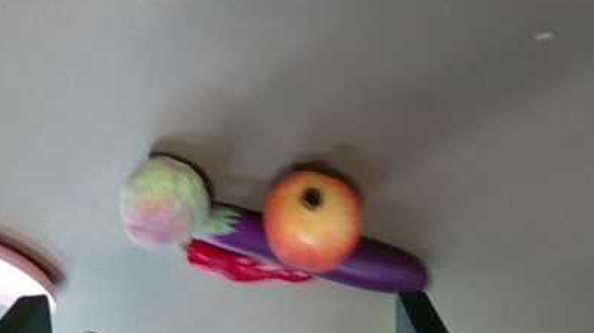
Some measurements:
Prompt: If the goal is to move the gripper away from the red chili pepper, is the correct sideways direction left or right?
Response: right

Prompt: What 3D move in camera directions (left/right, up/down, forward/back) takes the purple eggplant at (377, 267) to the position of the fruit at (311, 216)? Report lengths in cm.
Response: left 6.2 cm, then up 5.9 cm, then back 6.7 cm

Prompt: If the gripper moves 16 cm straight forward, do its fingertips overshoot the position level with the red chili pepper?
Response: no

